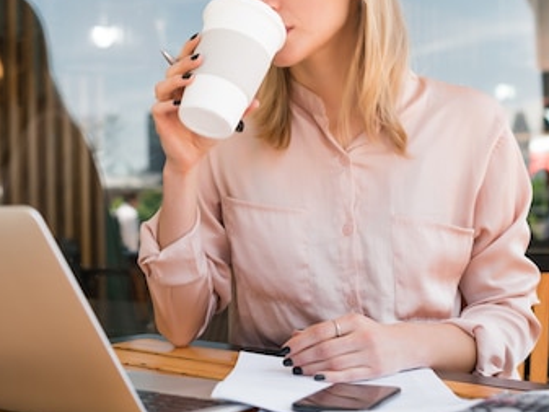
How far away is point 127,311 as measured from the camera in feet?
9.05

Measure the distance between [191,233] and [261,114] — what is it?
288 mm

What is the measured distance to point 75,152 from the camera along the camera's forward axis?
9.22 ft

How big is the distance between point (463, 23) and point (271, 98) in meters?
3.08

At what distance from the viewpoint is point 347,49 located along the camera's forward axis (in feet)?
4.62

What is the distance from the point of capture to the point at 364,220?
129 centimetres

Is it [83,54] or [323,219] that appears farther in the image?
[83,54]

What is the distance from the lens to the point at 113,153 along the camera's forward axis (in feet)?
9.61

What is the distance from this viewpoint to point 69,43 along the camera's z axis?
9.03 feet

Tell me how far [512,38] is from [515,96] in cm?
28

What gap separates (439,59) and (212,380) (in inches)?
138

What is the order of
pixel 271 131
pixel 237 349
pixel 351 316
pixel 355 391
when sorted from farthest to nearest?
pixel 271 131 → pixel 237 349 → pixel 351 316 → pixel 355 391

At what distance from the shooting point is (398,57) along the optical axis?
1.39 metres

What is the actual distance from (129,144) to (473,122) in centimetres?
180

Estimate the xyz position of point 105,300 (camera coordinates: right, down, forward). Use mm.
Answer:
(-488, 273, 2653)

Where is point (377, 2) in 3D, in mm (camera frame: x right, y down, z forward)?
(148, -295, 1354)

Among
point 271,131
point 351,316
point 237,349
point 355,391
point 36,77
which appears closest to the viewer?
point 355,391

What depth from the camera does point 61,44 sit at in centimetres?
273

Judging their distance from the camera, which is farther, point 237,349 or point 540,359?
point 540,359

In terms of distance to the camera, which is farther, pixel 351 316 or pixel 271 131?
pixel 271 131

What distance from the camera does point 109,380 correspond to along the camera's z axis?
635mm

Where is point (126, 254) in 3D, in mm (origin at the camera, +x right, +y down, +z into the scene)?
(-463, 153, 2882)

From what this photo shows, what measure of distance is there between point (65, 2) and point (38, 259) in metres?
2.28
